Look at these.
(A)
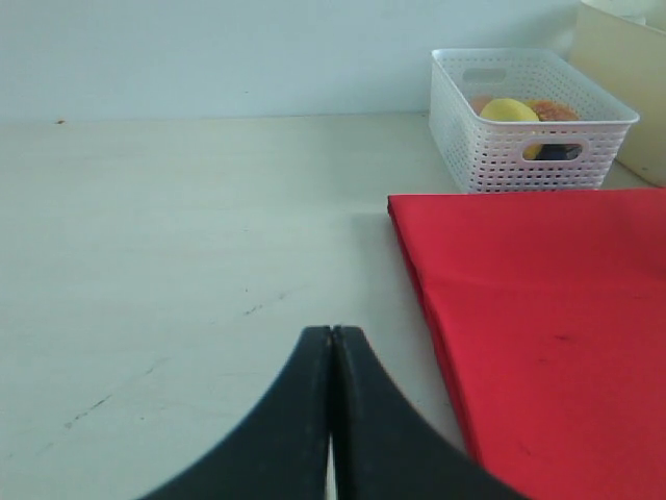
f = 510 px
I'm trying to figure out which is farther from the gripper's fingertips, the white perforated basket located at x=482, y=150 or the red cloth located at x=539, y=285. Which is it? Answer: white perforated basket
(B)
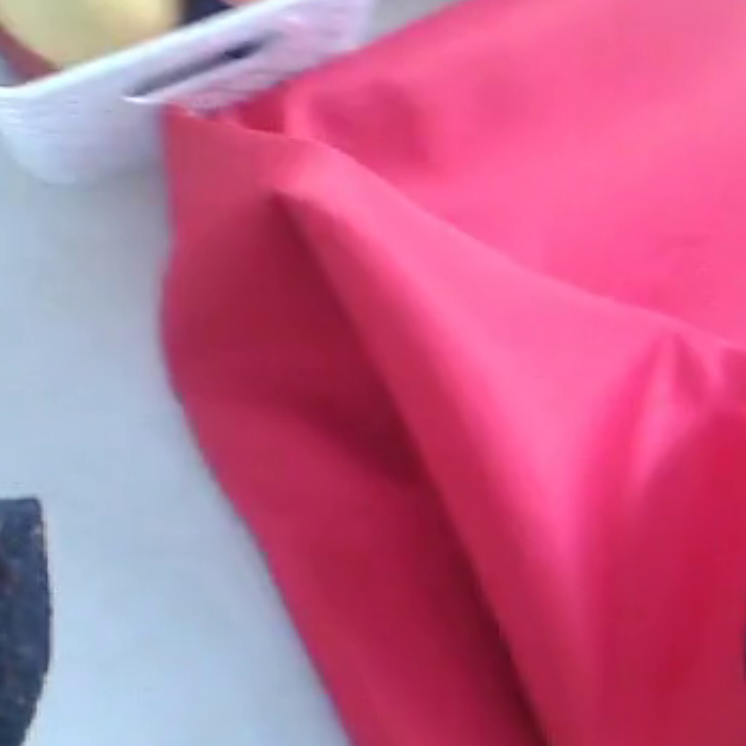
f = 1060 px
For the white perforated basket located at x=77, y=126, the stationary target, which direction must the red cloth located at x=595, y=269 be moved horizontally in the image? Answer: left
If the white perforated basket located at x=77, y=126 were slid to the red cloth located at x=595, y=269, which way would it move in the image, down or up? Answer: down
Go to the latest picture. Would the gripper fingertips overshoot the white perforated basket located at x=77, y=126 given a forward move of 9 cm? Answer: no
